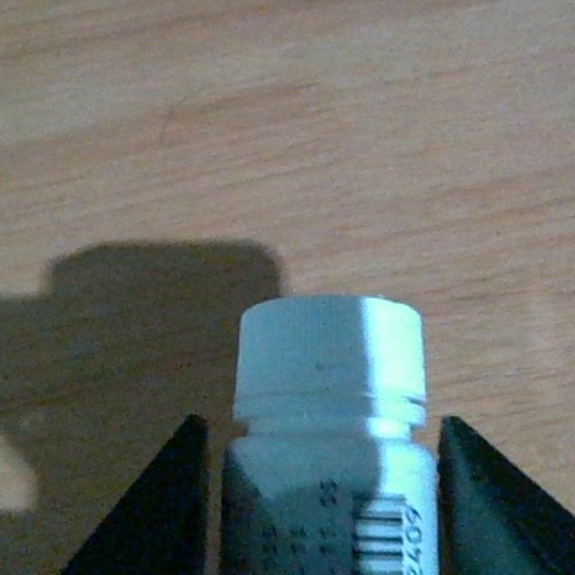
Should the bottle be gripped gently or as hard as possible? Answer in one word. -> Gently
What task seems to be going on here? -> The gripper seems to be picking up or holding a white bottle over a wooden surface.
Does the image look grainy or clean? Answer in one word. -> Grainy
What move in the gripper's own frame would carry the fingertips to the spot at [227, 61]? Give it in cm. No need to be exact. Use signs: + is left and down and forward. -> [2, -3, 10]
